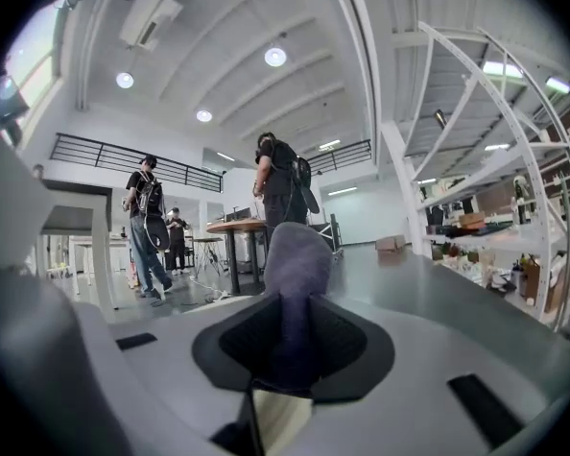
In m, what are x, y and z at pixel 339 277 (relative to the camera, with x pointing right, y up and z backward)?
(0.649, -0.608, -1.631)

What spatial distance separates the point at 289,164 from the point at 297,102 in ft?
17.900

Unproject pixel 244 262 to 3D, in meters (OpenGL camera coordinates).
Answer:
(-0.755, -0.640, -2.604)

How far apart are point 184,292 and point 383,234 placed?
5.645 meters

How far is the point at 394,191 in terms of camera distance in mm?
4291

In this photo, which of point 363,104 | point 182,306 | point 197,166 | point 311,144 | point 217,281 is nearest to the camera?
point 182,306

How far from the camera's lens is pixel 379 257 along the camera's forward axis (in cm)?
224.9

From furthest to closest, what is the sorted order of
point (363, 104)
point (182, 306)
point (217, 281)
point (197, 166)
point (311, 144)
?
point (311, 144)
point (197, 166)
point (363, 104)
point (217, 281)
point (182, 306)

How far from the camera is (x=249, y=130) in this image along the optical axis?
5.861 metres

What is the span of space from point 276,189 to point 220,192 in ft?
17.913

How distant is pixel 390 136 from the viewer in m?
1.847

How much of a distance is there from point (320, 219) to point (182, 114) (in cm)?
645.9

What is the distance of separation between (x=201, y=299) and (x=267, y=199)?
4.108ft

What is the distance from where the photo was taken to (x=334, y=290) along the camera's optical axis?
1267 millimetres

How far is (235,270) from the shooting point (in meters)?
1.560

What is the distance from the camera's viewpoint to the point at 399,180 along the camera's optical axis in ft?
6.270

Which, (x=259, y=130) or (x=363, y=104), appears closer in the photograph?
(x=363, y=104)

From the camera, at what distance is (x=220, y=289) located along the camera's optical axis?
1681 mm

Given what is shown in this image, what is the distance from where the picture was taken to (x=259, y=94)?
4.062 meters

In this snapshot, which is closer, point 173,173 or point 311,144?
point 173,173

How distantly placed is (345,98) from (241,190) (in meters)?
5.387

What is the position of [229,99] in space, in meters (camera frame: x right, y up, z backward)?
(-2.105, 4.714, -4.074)

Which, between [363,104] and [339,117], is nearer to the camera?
[363,104]
